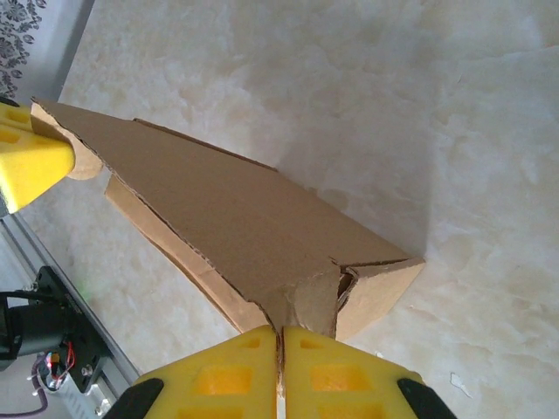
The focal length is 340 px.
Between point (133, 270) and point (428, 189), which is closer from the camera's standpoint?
point (428, 189)

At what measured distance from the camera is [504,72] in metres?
0.235

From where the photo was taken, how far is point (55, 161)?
0.171 metres

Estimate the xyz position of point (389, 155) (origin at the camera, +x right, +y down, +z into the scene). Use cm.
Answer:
(8.6, -4.5, 27.1)

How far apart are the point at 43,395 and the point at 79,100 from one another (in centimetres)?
44.1

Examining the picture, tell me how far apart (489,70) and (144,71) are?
0.396 m

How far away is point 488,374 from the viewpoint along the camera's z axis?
222mm

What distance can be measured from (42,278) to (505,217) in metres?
0.589

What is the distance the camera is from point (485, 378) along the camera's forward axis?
22.3 centimetres

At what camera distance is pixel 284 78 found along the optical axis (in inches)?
13.03

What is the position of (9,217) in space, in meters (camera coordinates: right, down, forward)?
(-0.488, 0.008, 0.613)

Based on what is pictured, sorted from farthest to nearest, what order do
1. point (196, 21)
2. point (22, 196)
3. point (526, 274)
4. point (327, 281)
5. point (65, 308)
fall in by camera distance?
point (65, 308)
point (196, 21)
point (526, 274)
point (22, 196)
point (327, 281)

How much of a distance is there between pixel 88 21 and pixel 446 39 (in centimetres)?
54.2

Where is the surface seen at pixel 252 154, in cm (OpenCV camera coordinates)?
(-2.7, -5.9, 34.1)

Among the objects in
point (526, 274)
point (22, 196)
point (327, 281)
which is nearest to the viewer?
point (327, 281)

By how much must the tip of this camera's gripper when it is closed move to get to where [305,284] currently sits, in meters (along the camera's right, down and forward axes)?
(0.007, -0.015, 0.006)

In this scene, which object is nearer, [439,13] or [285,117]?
[439,13]

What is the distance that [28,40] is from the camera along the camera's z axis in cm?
55.0

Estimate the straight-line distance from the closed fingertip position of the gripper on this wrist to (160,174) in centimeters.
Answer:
7.6

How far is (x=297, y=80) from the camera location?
1.059 ft

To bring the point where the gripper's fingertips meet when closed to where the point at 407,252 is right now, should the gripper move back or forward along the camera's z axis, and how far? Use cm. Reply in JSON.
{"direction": "forward", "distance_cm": 16.1}

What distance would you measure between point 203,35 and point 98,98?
8.27 inches

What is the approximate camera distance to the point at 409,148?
26.4 cm

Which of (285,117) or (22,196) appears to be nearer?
(22,196)

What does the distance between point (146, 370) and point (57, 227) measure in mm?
280

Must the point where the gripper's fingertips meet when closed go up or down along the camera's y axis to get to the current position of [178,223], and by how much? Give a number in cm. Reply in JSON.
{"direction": "up", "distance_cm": 3.3}

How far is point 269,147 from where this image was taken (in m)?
0.332
